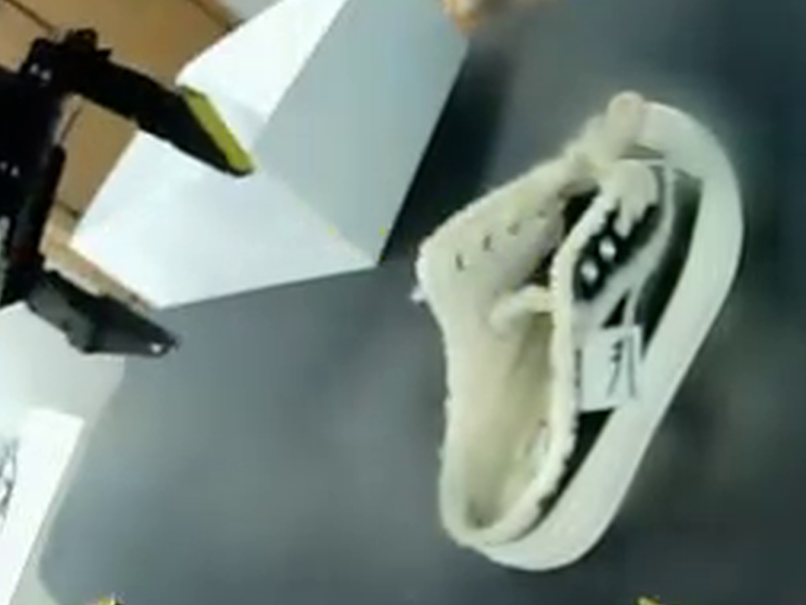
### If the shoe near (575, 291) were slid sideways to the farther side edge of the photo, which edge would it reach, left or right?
left

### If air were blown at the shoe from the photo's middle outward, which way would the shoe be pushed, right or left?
right

